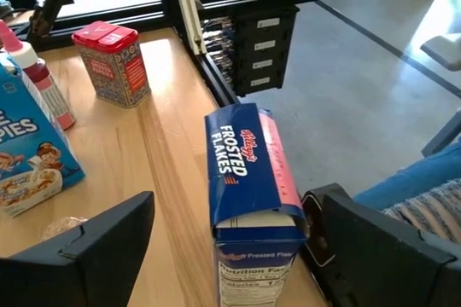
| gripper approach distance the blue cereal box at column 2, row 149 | 10.1 cm |
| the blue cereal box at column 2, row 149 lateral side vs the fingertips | left |
